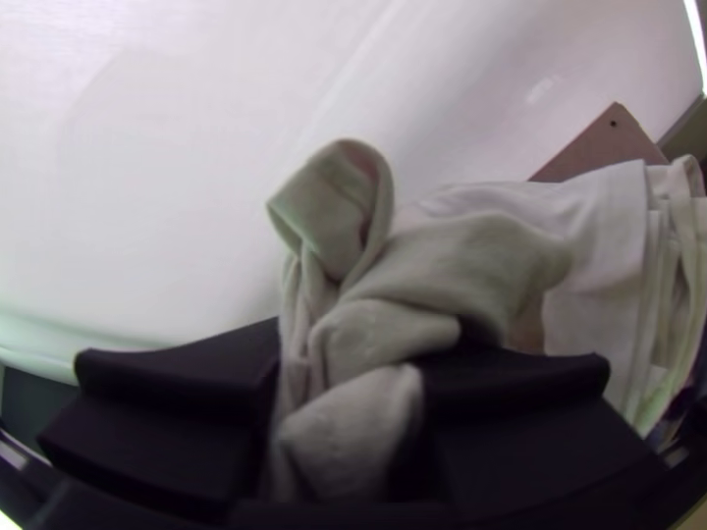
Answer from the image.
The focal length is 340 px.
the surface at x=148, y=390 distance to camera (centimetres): 4
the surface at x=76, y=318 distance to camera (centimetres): 64
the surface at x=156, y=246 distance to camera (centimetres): 48
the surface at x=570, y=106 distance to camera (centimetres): 35
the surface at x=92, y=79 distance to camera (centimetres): 24
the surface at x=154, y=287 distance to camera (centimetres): 58
